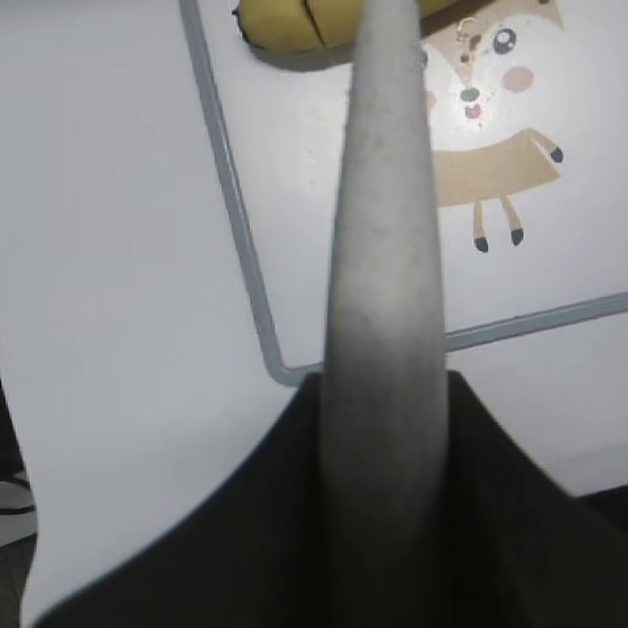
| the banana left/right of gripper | left |
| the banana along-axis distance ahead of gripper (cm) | 17.5 |
